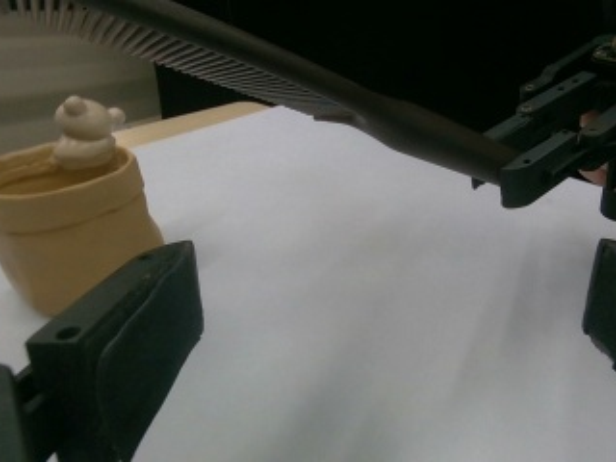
Along the camera's viewing axis, the pouch at pixel (64,226) is 215 mm out.
The camera is separated from the spot at (576,187) by 440 mm.
Of the spot at (486,307) and the spot at (566,382), the camera is farther from the spot at (486,307).
The spot at (14,145) lies at roughly 1401 mm from the camera.
